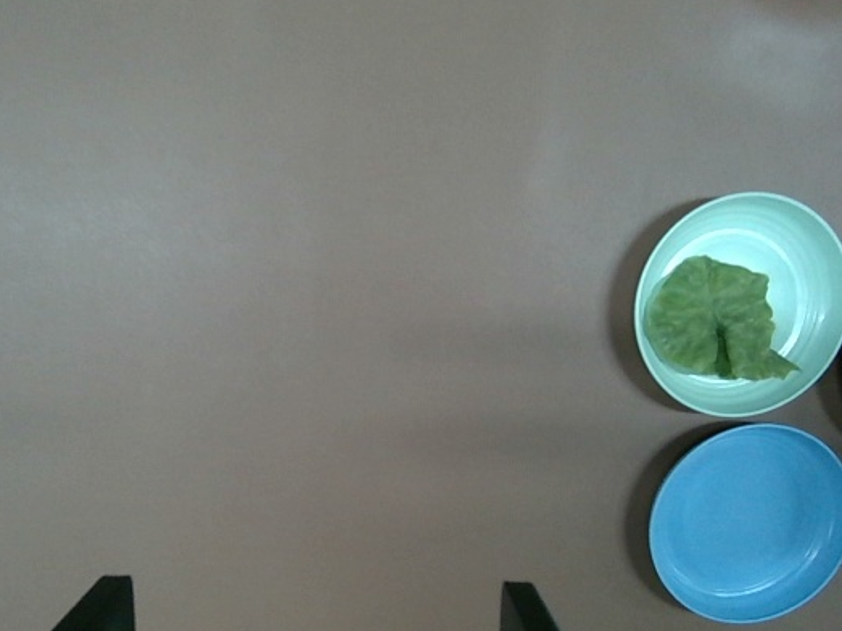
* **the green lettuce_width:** 0.12 m
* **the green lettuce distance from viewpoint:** 0.57 m
